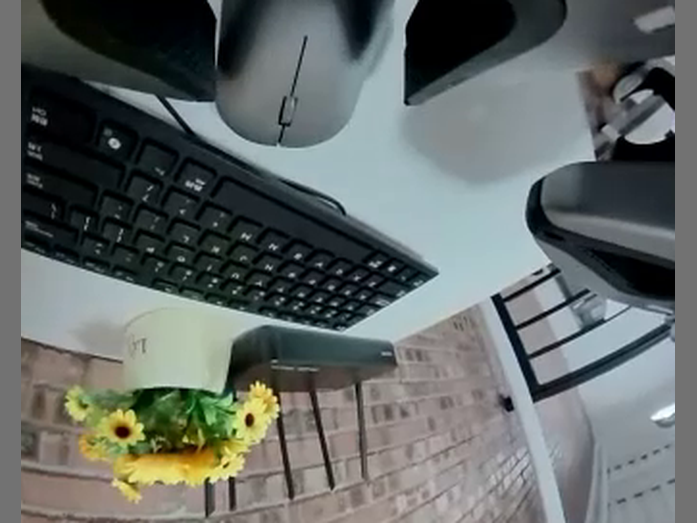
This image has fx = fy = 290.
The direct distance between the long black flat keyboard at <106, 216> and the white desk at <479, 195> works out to 24.9 centimetres.
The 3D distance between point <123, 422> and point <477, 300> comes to 43.4 centimetres.
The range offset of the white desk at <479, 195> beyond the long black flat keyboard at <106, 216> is 9.5 centimetres.
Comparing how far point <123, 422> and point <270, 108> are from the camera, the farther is point <123, 422>.
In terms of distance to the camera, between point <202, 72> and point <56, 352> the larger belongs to point <56, 352>.
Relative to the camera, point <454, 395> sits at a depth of 110.1 centimetres.
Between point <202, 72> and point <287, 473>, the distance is 53.9 centimetres.
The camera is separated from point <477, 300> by 40.7 centimetres.
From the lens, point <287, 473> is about 41.7 centimetres away.
